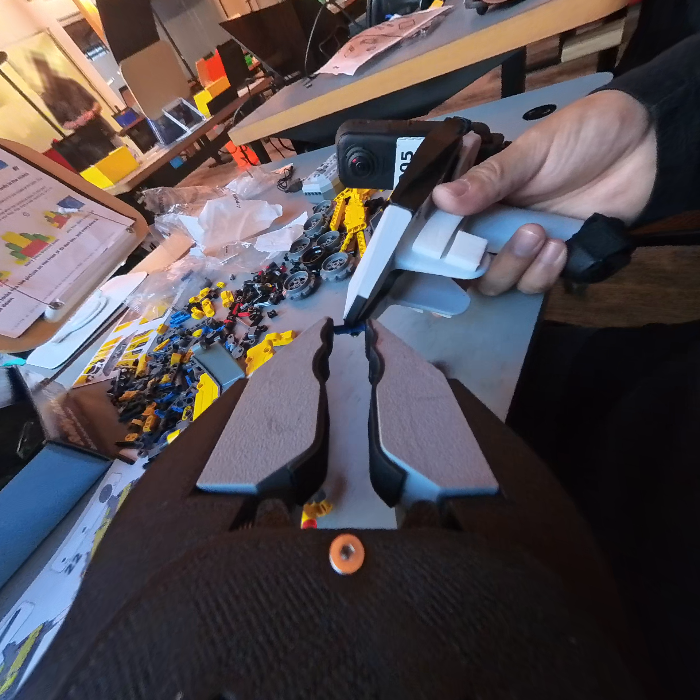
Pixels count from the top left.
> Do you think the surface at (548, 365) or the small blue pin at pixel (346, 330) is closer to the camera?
small blue pin at pixel (346, 330)
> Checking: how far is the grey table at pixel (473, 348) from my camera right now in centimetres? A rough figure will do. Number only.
20
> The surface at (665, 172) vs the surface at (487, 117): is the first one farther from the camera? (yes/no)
No
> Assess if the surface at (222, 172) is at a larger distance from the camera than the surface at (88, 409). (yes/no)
Yes
